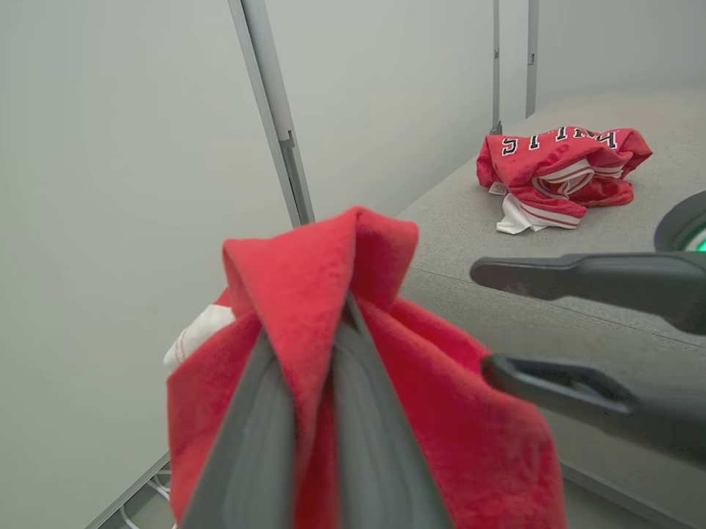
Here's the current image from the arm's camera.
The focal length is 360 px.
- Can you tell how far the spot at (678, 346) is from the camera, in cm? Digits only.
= 34.3
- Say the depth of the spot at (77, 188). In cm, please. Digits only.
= 43.8
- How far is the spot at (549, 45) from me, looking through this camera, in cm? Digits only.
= 129.2
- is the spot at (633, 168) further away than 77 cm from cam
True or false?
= false
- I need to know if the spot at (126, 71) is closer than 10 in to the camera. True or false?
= false
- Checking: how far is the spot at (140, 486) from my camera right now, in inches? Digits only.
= 23.5
